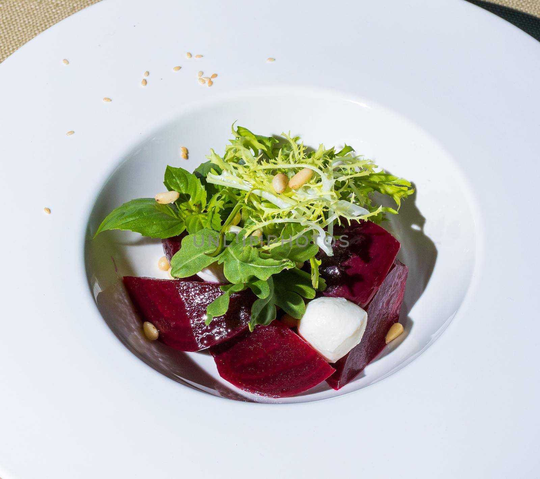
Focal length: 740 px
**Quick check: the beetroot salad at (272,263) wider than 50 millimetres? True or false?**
True

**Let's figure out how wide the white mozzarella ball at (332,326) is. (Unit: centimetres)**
2.7 centimetres

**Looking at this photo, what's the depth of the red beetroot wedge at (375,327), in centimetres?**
30.3 centimetres

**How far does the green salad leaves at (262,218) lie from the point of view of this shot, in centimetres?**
28.7 centimetres

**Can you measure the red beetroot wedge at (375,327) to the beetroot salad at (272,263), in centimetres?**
5.7 centimetres

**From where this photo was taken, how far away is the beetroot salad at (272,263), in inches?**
10.8 inches

